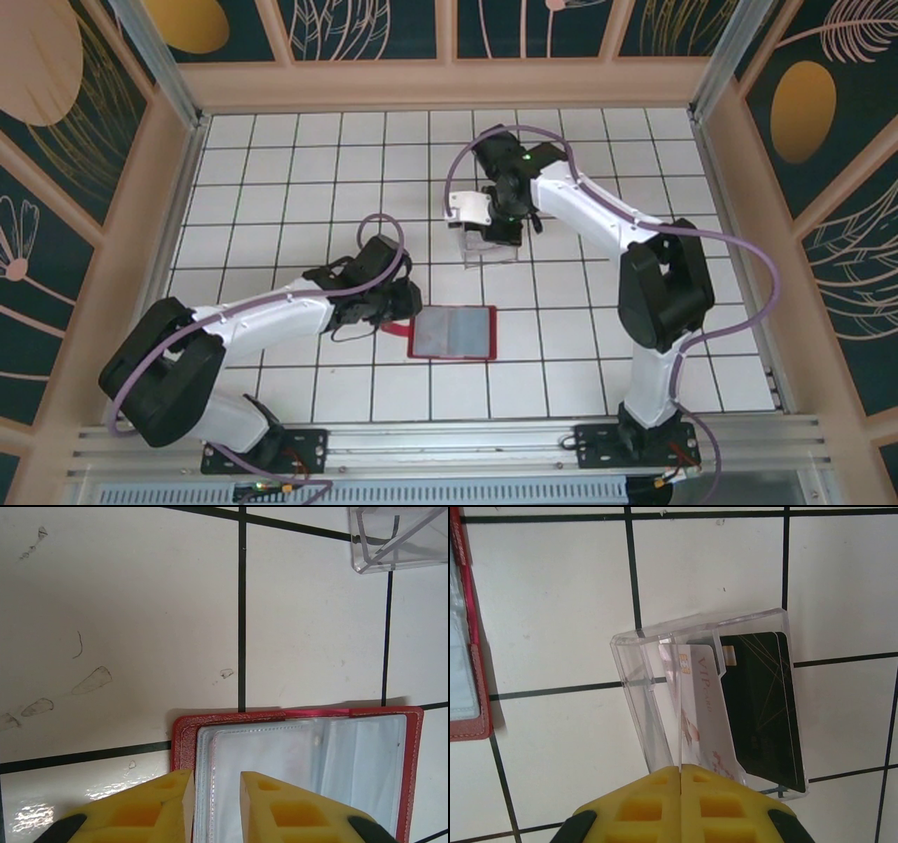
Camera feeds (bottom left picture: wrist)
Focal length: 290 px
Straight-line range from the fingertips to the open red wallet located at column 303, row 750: 0.074 metres.
